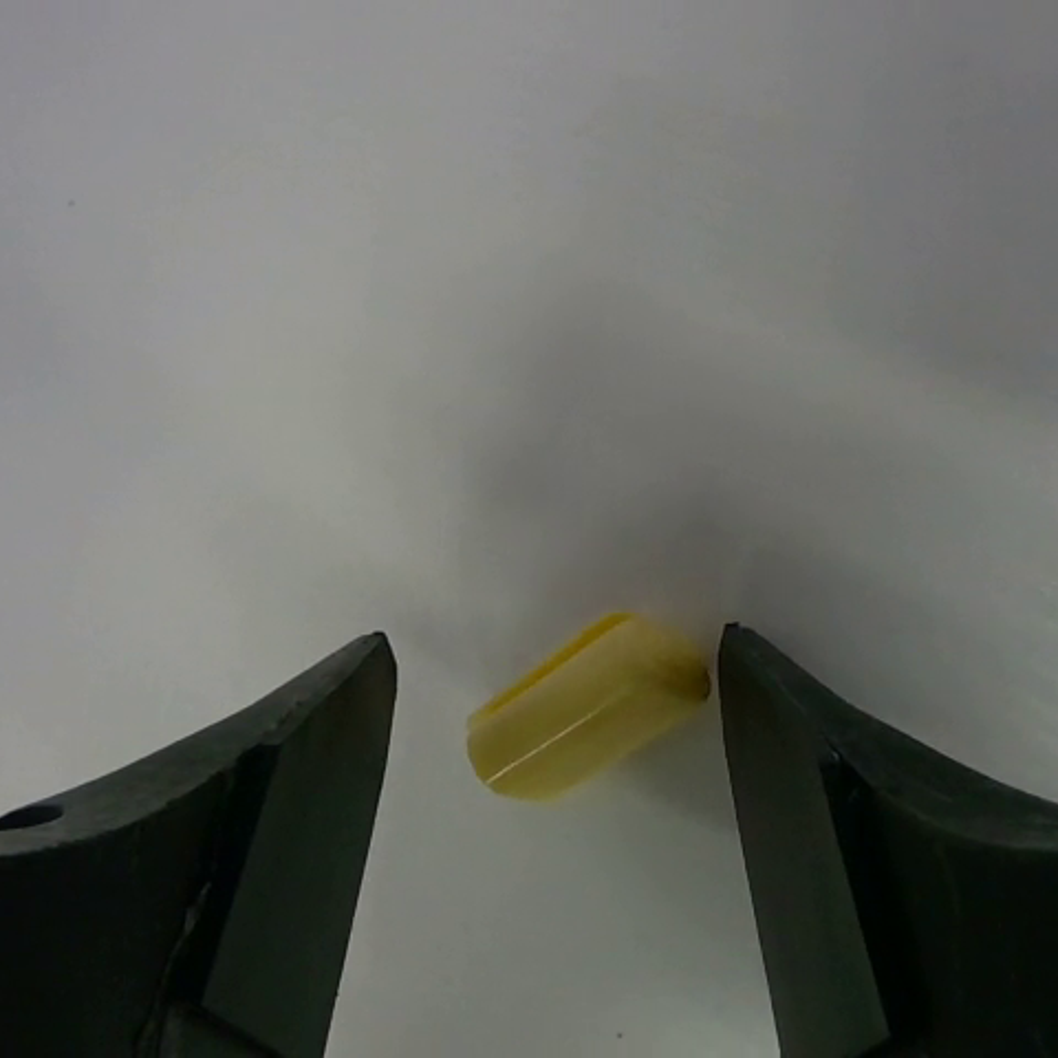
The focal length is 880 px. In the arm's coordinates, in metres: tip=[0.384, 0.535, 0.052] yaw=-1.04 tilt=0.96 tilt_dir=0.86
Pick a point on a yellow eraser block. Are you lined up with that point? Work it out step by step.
Yellow eraser block: at (629, 677)
Going straight down, the gripper lands at: (568, 644)
Offset right in the picture ≈ 0.014 m
Offset up in the picture ≈ -0.004 m
Picture right, in the arm's axes = (cos(yaw), sin(yaw)) = (cos(-1.04), sin(-1.04)) = (0.506, -0.862)
Picture up, in the arm's axes = (-sin(yaw), cos(yaw)) = (0.862, 0.506)
Move = offset right × picture right + offset up × picture up = 0.014 × (0.506, -0.862) + (-0.004) × (0.862, 0.506) = (0.004, -0.014) m
Target = tip + move = (0.384, 0.535) + (0.004, -0.014) = (0.388, 0.521) m
Distance to move = √(0.004² + (-0.014)²) = 0.015 m
Lined up (within 0.02 m)? 0.015 < 0.02, so yes
